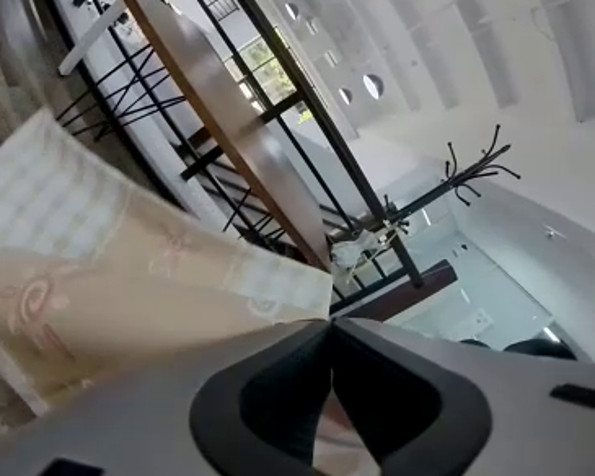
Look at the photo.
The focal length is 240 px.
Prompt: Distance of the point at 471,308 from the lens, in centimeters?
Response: 337.8 centimeters.

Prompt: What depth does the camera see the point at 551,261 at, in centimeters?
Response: 254.1 centimeters.

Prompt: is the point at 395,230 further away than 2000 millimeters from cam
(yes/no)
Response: No.

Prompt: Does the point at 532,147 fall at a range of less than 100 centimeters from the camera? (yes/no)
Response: No.

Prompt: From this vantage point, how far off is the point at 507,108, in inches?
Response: 110.0 inches.

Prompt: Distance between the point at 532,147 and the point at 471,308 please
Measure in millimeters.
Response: 2611 millimeters.

